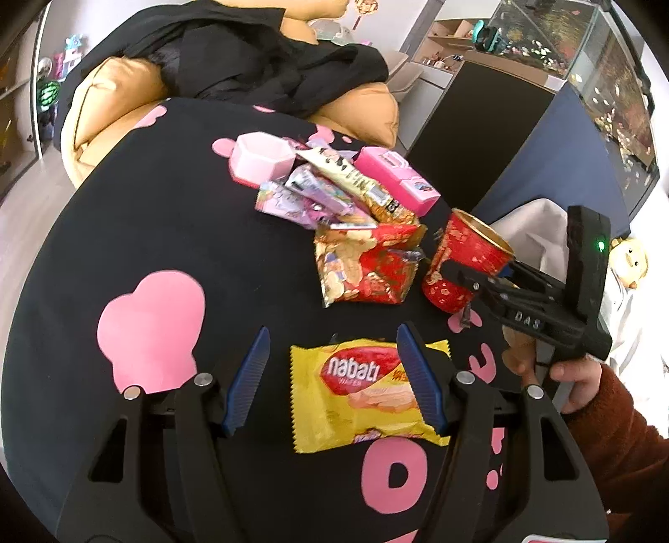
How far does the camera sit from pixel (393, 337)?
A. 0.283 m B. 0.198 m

B

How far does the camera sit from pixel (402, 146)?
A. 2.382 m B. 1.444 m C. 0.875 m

A

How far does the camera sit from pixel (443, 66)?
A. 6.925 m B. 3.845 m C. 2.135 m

C

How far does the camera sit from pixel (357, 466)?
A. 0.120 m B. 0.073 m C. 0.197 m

A

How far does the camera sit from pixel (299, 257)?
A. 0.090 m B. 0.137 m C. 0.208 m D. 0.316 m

C

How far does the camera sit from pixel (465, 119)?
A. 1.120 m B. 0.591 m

B

